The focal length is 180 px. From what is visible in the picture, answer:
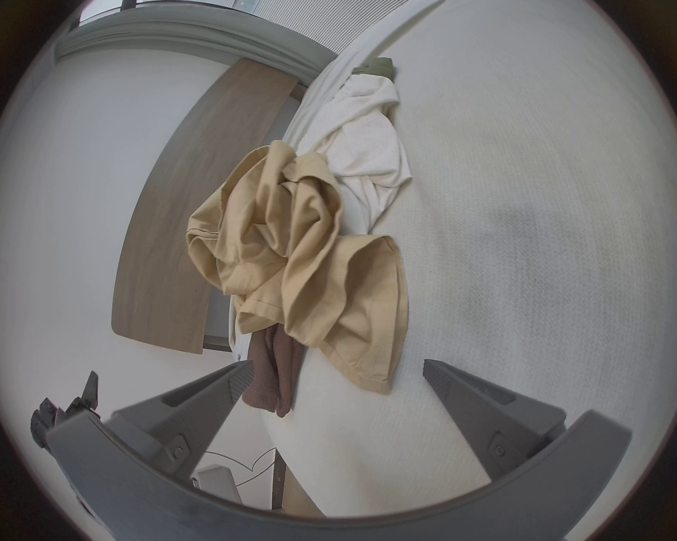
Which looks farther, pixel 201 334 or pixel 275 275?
pixel 201 334

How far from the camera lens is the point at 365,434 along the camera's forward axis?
10.6 centimetres

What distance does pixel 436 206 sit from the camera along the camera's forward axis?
109mm

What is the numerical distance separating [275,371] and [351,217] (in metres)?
0.18

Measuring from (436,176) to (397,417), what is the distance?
166 millimetres

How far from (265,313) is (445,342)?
13.7cm

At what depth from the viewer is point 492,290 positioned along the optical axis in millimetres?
74

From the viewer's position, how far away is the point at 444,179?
0.11m

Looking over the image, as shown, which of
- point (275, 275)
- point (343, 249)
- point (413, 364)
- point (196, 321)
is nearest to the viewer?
point (413, 364)

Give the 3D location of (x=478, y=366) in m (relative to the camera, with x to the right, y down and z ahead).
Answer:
(0.070, 0.047, 0.069)

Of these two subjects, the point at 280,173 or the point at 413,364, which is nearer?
the point at 413,364

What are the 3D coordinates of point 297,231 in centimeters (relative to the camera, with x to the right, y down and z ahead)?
(-3.2, -3.2, 14.4)

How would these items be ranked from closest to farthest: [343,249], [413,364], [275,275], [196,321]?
1. [413,364]
2. [343,249]
3. [275,275]
4. [196,321]

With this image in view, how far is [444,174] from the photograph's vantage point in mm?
107

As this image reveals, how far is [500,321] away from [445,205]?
0.08m

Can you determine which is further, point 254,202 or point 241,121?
point 241,121

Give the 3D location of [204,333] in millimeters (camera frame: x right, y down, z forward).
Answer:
(-531, 247, 610)

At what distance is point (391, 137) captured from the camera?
5.47 inches

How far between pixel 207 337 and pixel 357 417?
0.74 meters

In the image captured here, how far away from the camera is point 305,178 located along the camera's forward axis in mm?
132

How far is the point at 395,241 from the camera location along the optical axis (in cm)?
13.3

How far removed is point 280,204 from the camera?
0.454 feet

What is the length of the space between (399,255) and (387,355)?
6.9 centimetres
